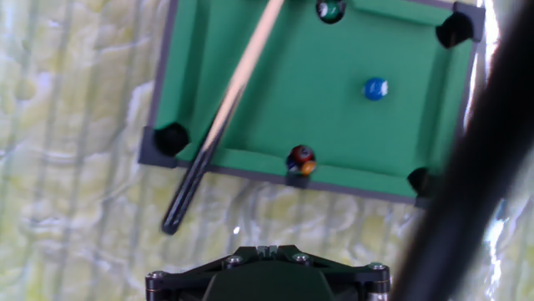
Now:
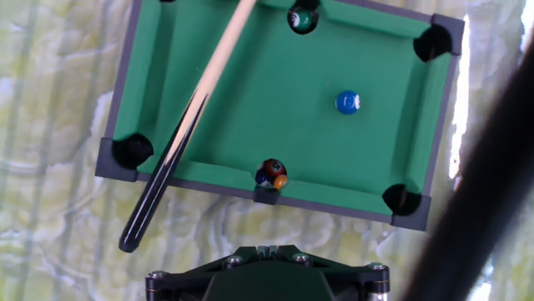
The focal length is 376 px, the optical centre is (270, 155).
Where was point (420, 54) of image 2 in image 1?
[442, 41]
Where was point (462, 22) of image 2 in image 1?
[483, 9]
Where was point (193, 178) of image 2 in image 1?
[229, 164]
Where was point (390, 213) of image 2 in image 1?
[414, 195]
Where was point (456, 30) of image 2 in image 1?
[478, 17]
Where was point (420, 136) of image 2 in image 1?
[444, 121]
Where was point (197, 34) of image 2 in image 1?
[229, 26]
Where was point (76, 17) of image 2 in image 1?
[110, 11]
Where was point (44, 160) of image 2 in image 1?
[82, 150]
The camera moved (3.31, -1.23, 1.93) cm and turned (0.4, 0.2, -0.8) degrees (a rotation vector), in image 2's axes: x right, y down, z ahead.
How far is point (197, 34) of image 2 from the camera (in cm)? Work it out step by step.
Match in image 1: (229, 26)
Lens distortion: small
With the camera's turn undone = (229, 26) rotated by (-0.4, -0.2, 0.8) degrees = (230, 28)
Disparity in x = 230 - 197 = 33 px
Pixels from centre = 230 - 270 = -40 px
Depth = (focal length × move right - pixels from centre × move ahead) / disparity = (376 × 3.31 - (-40) × 1.93) / 33 = (1244.56 - (-77.2)) / 33 = 1321.76 / 33 = 40.1 cm
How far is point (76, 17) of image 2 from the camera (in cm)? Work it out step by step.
Match in image 1: (110, 11)
Lens distortion: small
With the camera's turn undone = (110, 11) rotated by (-0.4, -0.2, 0.8) degrees = (111, 12)
Disparity in x = 111 - 76 = 35 px
Pixels from centre = 111 - 270 = -159 px
Depth = (focal length × move right - pixels from centre × move ahead) / disparity = (376 × 3.31 - (-159) × 1.93) / 35 = (1244.56 - (-306.87)) / 35 = 1551.43 / 35 = 44.3 cm
